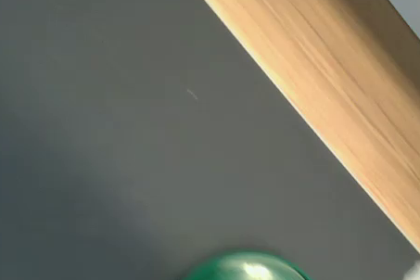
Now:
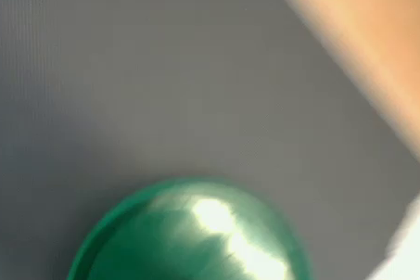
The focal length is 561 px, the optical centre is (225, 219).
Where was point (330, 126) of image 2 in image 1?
[351, 215]
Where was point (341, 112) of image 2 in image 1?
[360, 206]
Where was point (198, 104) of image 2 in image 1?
[263, 194]
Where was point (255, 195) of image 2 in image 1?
[296, 257]
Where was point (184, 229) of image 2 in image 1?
[246, 276]
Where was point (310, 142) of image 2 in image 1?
[336, 225]
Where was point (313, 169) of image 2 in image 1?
[338, 243]
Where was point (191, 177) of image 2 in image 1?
[254, 242]
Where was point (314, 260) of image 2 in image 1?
out of view
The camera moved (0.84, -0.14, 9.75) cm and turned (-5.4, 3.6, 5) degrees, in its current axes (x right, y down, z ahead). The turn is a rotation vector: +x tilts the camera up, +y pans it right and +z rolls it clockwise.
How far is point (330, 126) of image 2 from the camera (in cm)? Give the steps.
Match in image 1: (351, 215)
Lens distortion: small
With the camera's turn undone = (351, 215) rotated by (5.4, -3.6, -5) degrees = (312, 153)
Disparity in y = 153 - 126 = 27 px
Pixels from centre = 153 - 219 = -66 px
Depth = (focal length * move down - pixels from centre * move ahead) / disparity = (561 * (-0.14) - (-66) * 9.75) / 27 = (-78.54 - (-643.5)) / 27 = 564.96 / 27 = 20.9 cm
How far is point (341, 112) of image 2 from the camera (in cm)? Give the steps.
Match in image 1: (360, 206)
Lens distortion: small
With the camera's turn undone = (360, 206) rotated by (5.4, -3.6, -5) degrees = (320, 143)
Disparity in y = 143 - 112 = 31 px
Pixels from centre = 143 - 219 = -76 px
Depth = (focal length * move down - pixels from centre * move ahead) / disparity = (561 * (-0.14) - (-76) * 9.75) / 31 = (-78.54 - (-741)) / 31 = 662.46 / 31 = 21.4 cm
